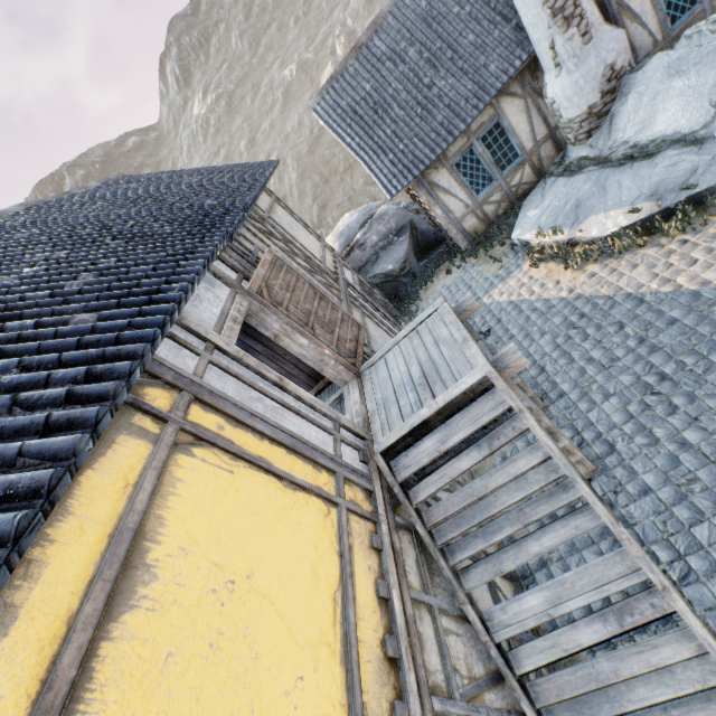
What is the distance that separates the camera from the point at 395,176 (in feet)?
32.0

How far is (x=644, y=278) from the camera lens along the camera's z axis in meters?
6.58

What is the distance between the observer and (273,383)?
4066 millimetres

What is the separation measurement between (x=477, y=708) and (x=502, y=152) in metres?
11.4

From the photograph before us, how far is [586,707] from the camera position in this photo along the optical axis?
324 cm

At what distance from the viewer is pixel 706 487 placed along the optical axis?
4438 millimetres

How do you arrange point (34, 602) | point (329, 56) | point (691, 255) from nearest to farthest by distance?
point (34, 602), point (691, 255), point (329, 56)

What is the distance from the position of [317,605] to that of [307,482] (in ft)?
3.28

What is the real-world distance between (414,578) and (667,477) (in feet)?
12.4

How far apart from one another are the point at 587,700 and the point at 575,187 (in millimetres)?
9610

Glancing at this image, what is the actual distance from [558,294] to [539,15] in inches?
230

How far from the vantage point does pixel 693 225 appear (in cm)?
647

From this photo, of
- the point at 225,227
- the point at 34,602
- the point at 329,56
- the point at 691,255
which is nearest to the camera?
the point at 34,602

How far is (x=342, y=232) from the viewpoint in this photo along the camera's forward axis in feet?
45.7

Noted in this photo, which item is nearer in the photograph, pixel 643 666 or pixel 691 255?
pixel 643 666

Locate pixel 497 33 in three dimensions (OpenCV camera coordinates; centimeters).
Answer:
(334, -780, 859)

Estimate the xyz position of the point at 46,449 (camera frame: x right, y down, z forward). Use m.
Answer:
(-1.33, 0.39, 1.53)

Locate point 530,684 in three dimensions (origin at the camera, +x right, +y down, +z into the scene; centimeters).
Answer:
(169, 319, 350)

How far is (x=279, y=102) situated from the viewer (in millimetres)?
57312

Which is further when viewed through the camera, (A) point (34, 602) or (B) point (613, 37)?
(B) point (613, 37)

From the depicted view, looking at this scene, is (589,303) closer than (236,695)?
No

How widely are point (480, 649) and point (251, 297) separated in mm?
4872

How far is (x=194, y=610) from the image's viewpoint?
2.06 metres
